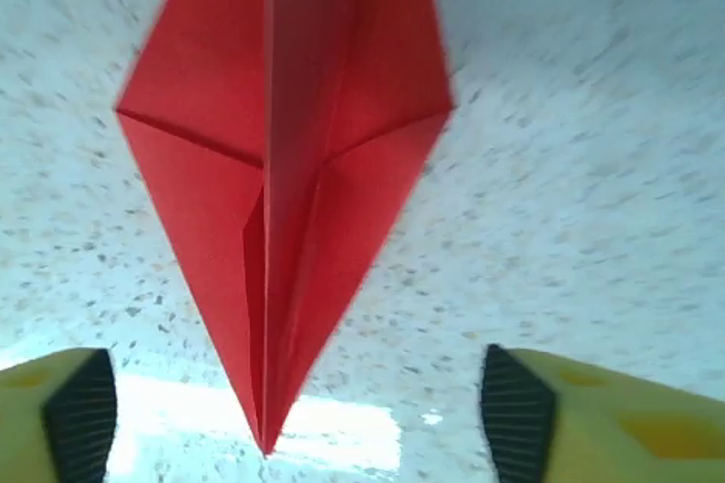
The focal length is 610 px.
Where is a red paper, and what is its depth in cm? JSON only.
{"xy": [249, 162], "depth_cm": 19.4}
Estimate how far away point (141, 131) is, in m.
0.202
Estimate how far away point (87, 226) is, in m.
0.207
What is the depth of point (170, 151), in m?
0.199
